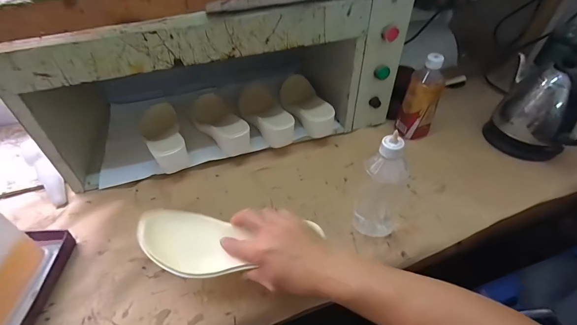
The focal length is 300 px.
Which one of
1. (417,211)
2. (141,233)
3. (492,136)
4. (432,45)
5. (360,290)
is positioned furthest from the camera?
(432,45)

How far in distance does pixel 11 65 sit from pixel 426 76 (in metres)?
0.675

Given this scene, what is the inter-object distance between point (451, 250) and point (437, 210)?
7.2 cm

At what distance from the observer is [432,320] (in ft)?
0.914

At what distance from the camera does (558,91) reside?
0.551 meters

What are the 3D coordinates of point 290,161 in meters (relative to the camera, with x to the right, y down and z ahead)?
(0.005, -0.003, 0.632)

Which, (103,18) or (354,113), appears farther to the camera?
(354,113)

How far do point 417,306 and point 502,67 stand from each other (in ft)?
2.764

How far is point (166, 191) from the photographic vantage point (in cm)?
58.3

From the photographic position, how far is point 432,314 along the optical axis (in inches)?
11.03

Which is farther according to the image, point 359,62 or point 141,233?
point 359,62

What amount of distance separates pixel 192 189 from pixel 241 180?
9.6 cm

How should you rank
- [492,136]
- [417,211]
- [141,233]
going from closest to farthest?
[141,233]
[417,211]
[492,136]

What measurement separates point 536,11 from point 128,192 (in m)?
1.008

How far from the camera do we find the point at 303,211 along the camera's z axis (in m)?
0.550

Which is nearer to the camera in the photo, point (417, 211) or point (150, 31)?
point (150, 31)

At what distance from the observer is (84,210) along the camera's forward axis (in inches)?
21.56

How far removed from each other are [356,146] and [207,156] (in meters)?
0.321

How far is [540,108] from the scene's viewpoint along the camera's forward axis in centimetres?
57.8

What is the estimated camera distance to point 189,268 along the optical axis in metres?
0.400

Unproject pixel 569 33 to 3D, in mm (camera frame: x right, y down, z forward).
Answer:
(579, -266, 613)

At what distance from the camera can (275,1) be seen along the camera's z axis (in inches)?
18.55

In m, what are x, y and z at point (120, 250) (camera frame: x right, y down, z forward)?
(-0.280, 0.147, 0.498)
